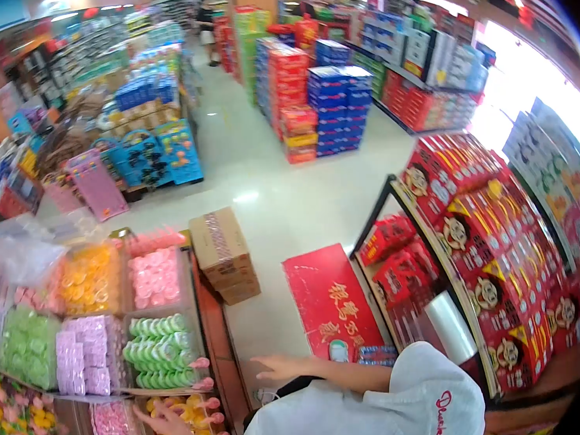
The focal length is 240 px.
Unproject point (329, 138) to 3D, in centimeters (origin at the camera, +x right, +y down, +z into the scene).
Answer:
(38.1, -71.7, 210.7)

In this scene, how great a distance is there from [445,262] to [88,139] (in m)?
2.401

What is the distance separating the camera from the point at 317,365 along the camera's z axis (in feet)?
1.581

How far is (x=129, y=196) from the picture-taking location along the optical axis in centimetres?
183.1

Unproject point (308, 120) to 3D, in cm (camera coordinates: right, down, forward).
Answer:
(17.9, -81.9, 192.4)

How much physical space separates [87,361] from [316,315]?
1.320 metres

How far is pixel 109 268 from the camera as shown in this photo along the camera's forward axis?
2.261ft

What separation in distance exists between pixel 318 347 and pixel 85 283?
1308 millimetres

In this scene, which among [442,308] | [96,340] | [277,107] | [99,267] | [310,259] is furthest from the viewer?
[277,107]

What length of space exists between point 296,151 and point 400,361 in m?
1.988

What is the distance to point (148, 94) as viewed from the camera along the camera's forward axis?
4.266ft

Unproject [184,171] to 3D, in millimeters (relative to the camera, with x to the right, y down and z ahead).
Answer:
(-850, -380, 1810)

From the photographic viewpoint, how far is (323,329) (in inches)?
55.98

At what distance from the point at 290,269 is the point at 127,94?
1634 mm

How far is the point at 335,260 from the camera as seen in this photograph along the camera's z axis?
174.0 centimetres

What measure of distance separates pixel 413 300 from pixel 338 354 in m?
0.547

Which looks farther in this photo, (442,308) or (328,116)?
(328,116)

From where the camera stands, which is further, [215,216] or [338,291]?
[338,291]

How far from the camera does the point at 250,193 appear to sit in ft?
6.470

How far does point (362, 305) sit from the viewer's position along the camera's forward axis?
154.6 centimetres

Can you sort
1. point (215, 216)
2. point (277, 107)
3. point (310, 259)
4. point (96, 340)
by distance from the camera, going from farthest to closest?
point (277, 107) → point (310, 259) → point (215, 216) → point (96, 340)

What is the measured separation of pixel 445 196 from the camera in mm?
785
